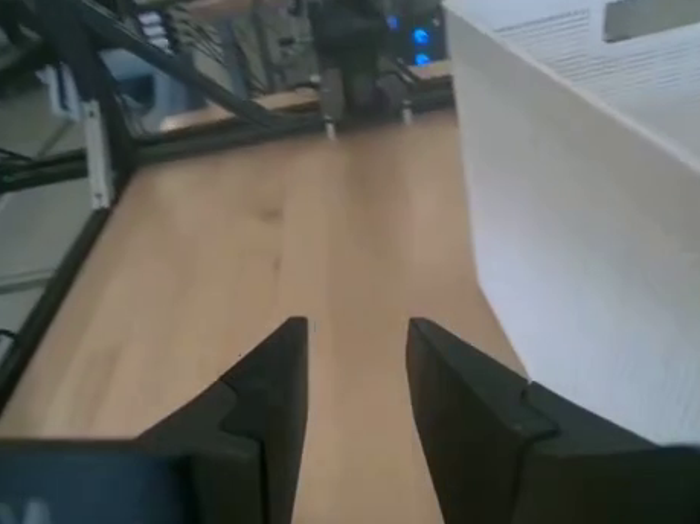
Give me the depth of the spot at pixel [105, 253]. [centimeters] 54.4 cm
How much more distant from the viewpoint is the spot at pixel [281, 194] than the spot at pixel [665, 492]? [centimeters] 53.8 cm
what is distance of the spot at pixel [385, 341] to the camera
[centimeters] 37.9 cm
Judging from the image, how far is the spot at pixel [665, 492] from the spot at pixel [159, 408]? [centimeters] 37.1 cm
Please compute the straight-line distance between the spot at pixel [464, 515] and the spot at pixel [281, 194]. [centimeters] 52.5 cm
Find the difference in distance from the camera, the spot at pixel [565, 37] versus the spot at pixel [464, 515]. [centimeters] 24.1 cm
